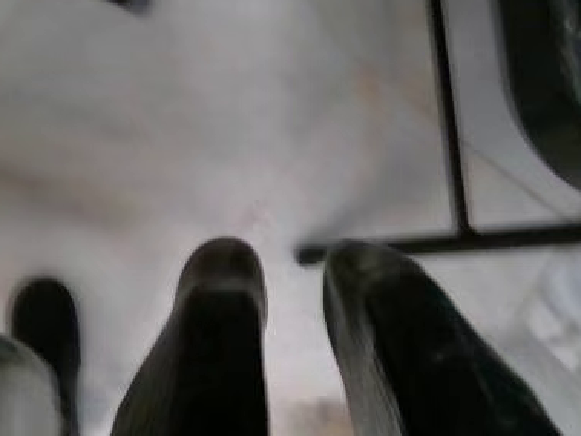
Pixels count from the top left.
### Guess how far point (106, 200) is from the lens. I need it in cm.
Roughly 61.9 centimeters from the viewpoint.

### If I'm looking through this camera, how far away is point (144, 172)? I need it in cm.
It's roughly 62.8 centimeters from the lens.

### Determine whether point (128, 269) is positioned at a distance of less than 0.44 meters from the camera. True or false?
False.

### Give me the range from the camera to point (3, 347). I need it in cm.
Roughly 29.2 centimeters.

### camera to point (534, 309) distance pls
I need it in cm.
The depth is 72.7 centimeters.

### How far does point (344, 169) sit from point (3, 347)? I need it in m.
Around 0.448 meters, point to point.

